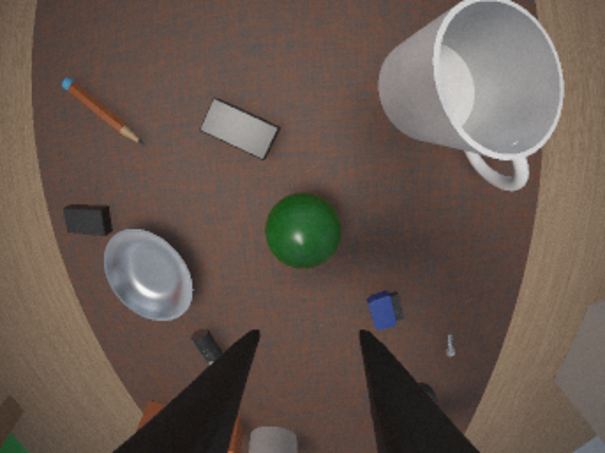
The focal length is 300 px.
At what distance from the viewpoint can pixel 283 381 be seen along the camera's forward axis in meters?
0.318

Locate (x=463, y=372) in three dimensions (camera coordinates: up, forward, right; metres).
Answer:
(-0.199, 0.324, 0.208)

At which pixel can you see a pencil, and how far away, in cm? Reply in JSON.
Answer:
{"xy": [99, 110], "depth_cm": 20.4}

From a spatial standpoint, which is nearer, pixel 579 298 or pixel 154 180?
pixel 154 180

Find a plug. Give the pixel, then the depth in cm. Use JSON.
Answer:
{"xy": [385, 309], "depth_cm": 26.8}

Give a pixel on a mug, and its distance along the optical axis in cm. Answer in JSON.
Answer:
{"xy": [480, 85], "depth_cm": 19.2}

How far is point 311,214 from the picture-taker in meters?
0.196

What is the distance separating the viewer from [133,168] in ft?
0.764

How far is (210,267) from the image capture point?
0.265m

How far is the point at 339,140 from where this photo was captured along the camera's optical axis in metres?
0.225

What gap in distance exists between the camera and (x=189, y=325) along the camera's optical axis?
290 millimetres

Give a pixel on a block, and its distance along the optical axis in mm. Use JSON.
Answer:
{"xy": [239, 129], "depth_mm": 208}

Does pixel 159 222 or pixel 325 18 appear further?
pixel 159 222

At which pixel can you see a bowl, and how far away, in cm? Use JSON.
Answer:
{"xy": [147, 275], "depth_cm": 26.5}

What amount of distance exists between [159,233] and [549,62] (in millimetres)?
324

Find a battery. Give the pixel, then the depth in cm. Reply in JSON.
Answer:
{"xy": [207, 344], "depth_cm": 27.5}

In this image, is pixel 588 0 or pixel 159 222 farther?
pixel 588 0

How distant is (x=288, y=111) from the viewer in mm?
218

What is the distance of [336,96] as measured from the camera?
0.213m

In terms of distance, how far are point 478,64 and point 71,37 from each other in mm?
370

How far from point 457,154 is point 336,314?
0.188 metres

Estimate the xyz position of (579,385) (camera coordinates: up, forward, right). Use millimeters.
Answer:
(-1010, 1052, 1628)

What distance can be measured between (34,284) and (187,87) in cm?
152.4
